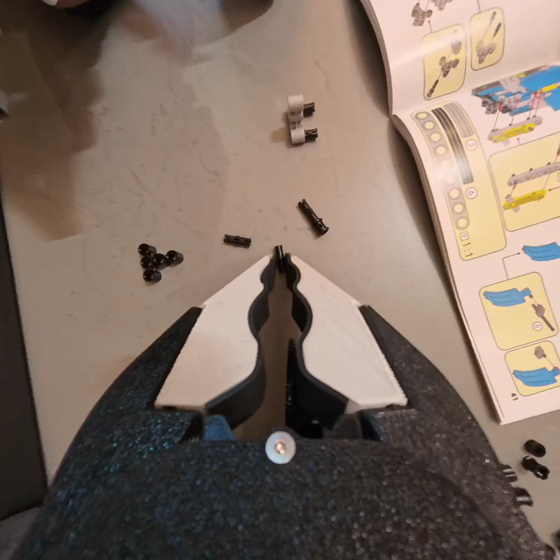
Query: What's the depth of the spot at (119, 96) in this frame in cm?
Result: 17.1 centimetres.
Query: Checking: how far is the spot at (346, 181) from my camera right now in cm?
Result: 15.5 centimetres.
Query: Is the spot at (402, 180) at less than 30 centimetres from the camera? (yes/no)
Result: Yes.
